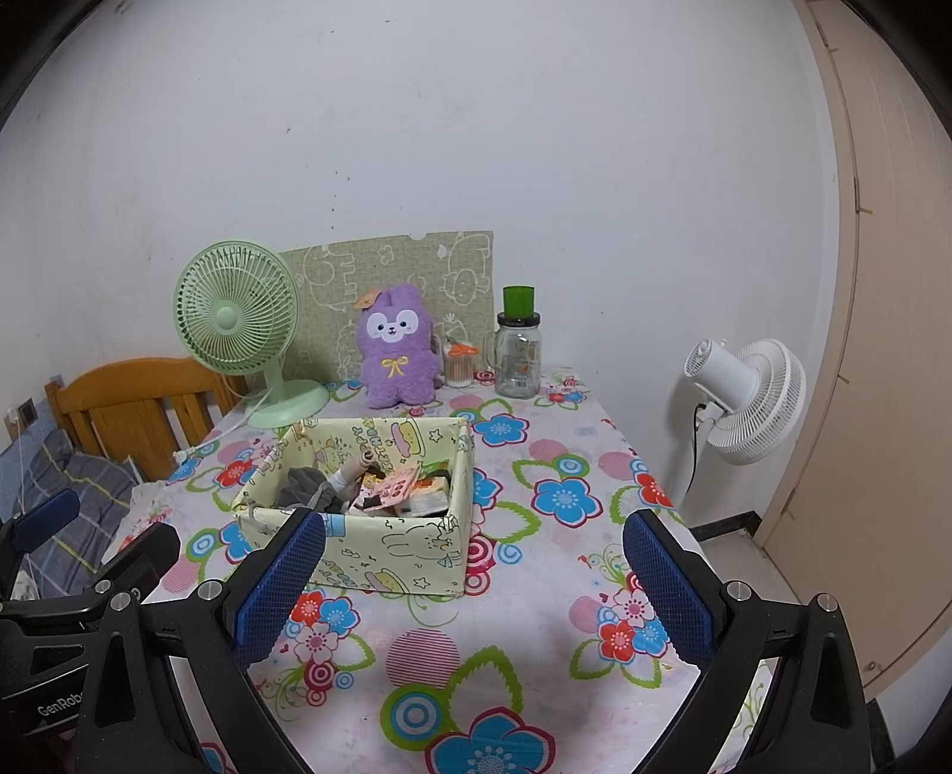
<question>Which way must the white fan move to reach the flowered cloth located at [553, 667], left or right?</question>
<answer>left</answer>
<question>Would a person carrying the purple plush toy over to the white fan have to move it toward the right or the left side of the photo?</question>
<answer>right</answer>
<question>Relative to the photo, should the pale yellow fabric box located at [415, 555] be pushed down or up so it arrives at the purple plush toy?</question>
<answer>up</answer>
<question>Would the purple plush toy turn out too wide for fingers spreading to 8.2 centimetres? (Y/N)</question>
<answer>Y</answer>
<question>Is the white fan a place that the flowered cloth located at [553, 667] reaches by moving closer to the camera or farther from the camera?</question>
<answer>farther</answer>
<question>In the wrist camera image, does the pale yellow fabric box located at [415, 555] need to be moved right or left to be at the white fan?</question>
<answer>right</answer>
<question>Toward the flowered cloth located at [553, 667], does the purple plush toy need to move up or down in the image?</question>
<answer>down</answer>
<question>How does the pale yellow fabric box located at [415, 555] compare with the purple plush toy in distance from the camera? Answer farther or closer.</question>
<answer>closer</answer>
